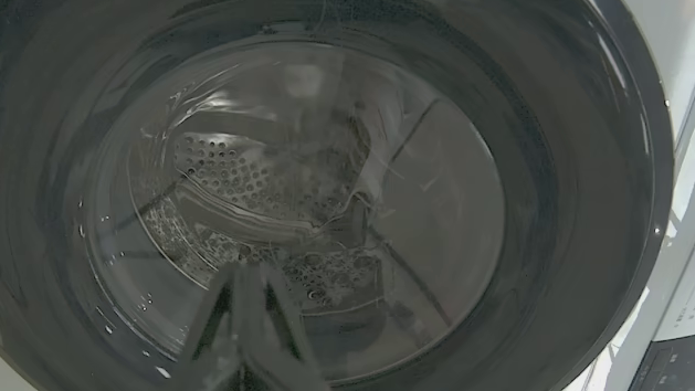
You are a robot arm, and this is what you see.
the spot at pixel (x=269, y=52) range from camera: 32.4 cm
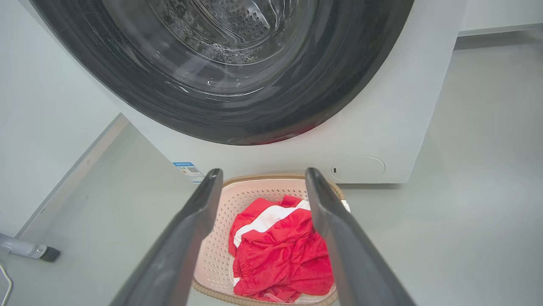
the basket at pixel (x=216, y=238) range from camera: 45.9 cm
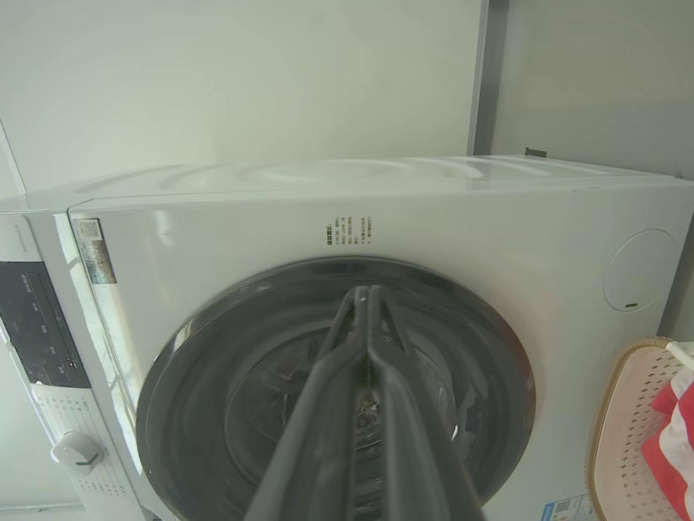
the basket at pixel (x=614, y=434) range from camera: 40.8 cm
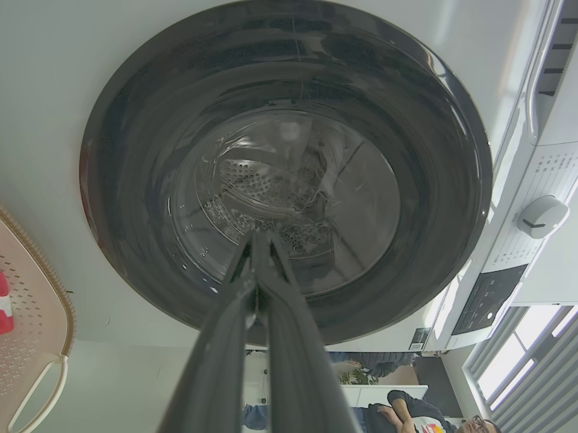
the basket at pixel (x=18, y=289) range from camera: 36.6 cm
